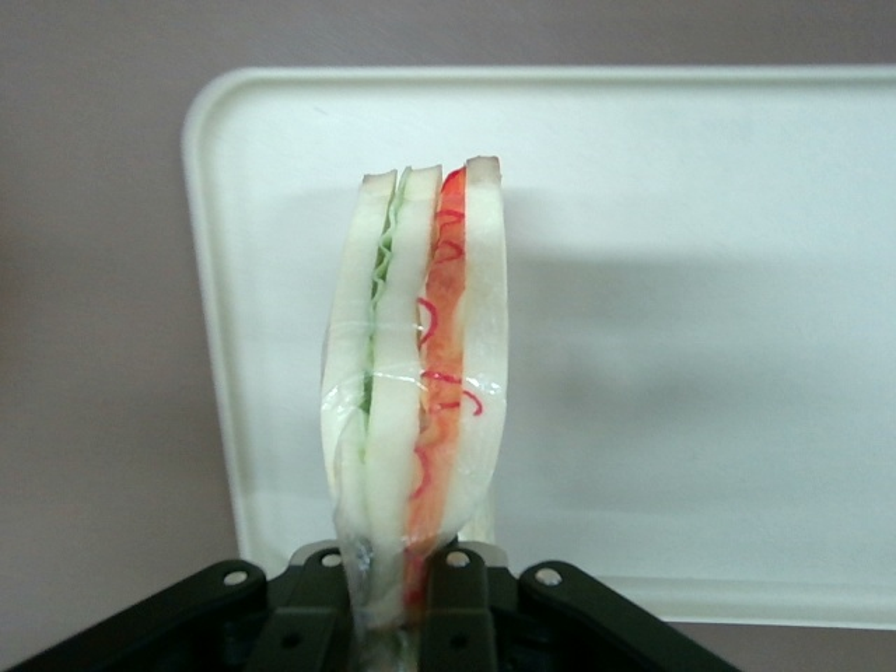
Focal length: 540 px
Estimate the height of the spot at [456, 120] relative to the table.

It's 0.00 m up.

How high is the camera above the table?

The camera is at 0.24 m.

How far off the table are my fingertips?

The drop is 0.11 m.

